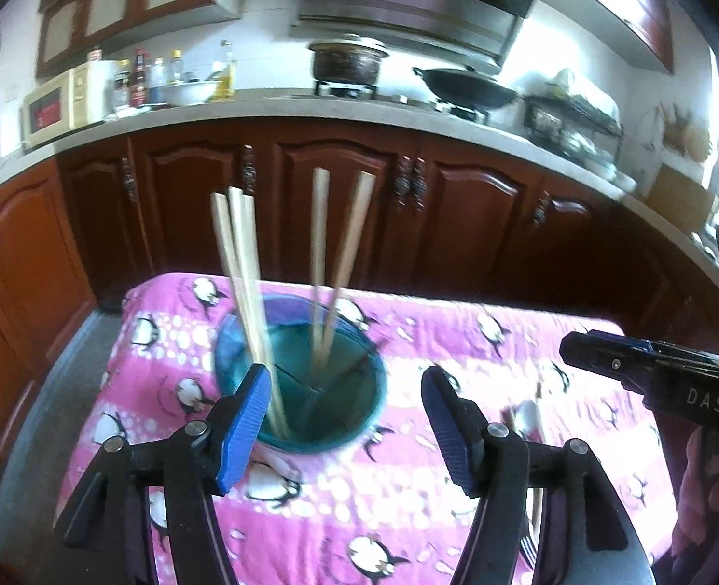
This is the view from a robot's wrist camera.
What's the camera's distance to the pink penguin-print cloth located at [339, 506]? 0.218 metres
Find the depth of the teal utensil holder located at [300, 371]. 0.241 metres
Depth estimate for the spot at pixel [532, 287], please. 0.950 metres
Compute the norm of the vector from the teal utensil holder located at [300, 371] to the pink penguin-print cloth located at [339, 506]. 0.132 metres
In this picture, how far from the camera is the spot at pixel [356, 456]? 0.262 metres
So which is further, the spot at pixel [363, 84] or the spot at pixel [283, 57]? the spot at pixel [283, 57]
